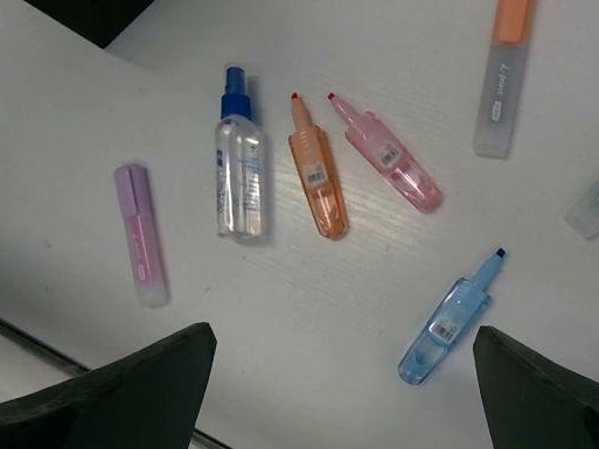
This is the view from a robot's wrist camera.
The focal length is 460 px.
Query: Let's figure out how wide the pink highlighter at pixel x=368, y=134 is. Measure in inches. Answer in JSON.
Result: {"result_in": 1}
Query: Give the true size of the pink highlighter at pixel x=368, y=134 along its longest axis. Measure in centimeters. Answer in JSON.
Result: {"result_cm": 12}
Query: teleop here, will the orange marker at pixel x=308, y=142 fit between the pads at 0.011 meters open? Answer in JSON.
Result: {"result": false}
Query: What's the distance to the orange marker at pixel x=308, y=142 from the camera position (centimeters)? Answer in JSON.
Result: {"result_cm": 34}
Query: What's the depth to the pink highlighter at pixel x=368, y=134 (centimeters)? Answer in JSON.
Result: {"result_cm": 33}
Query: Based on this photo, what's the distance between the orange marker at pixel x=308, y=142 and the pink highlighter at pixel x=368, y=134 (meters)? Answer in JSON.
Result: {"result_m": 0.04}
